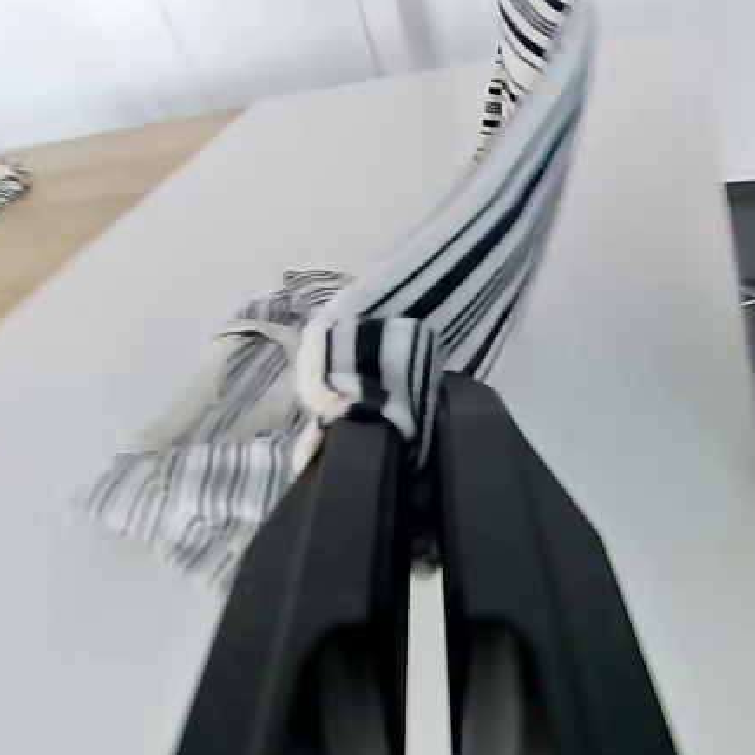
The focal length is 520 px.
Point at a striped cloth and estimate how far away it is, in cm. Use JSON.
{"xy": [337, 346], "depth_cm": 8.4}
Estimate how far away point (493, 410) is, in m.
0.077
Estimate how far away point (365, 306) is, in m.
0.094
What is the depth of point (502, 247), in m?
0.126
